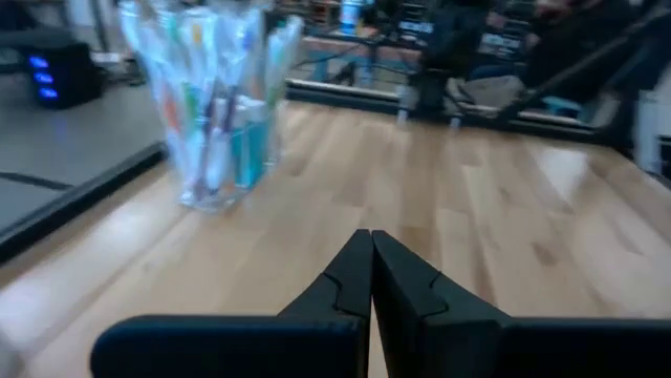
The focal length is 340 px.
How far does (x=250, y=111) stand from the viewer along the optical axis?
1.092 feet

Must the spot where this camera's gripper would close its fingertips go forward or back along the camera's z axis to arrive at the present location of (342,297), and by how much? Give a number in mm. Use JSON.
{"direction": "back", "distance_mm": 45}

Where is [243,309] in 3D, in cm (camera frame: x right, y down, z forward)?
(-6.6, 8.2, 23.6)

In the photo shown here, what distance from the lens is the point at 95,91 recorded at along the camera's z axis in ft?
9.341

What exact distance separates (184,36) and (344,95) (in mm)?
397

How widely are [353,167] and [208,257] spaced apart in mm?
220

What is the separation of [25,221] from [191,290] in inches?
6.62

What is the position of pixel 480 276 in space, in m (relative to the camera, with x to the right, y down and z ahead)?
(0.123, 0.073, 0.291)

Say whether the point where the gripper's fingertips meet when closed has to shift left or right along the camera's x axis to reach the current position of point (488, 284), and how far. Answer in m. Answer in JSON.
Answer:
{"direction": "right", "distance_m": 0.117}

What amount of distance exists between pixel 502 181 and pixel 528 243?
131mm

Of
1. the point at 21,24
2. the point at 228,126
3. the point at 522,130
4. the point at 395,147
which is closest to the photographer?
the point at 228,126

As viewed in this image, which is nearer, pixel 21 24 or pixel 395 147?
pixel 395 147

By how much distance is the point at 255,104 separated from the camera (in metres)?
0.333

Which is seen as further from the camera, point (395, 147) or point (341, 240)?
point (395, 147)

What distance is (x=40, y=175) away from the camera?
1.690 m

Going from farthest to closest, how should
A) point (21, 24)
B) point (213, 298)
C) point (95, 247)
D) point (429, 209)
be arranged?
1. point (21, 24)
2. point (429, 209)
3. point (95, 247)
4. point (213, 298)

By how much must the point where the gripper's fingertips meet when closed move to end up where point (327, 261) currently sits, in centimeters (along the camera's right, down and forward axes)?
(-1.9, 3.9, 17.5)

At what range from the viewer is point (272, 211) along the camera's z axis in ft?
1.102

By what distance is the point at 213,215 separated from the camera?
0.319 m

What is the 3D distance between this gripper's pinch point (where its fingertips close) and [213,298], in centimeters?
17.4

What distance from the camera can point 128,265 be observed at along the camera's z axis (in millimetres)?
257

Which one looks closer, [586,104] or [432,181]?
[432,181]

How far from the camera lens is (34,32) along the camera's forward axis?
251.1 cm

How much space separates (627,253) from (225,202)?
0.411 metres

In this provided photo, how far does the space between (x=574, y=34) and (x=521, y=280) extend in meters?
0.543

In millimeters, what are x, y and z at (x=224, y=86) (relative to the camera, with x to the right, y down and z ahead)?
(-104, -97, 313)

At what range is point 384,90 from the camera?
696 mm
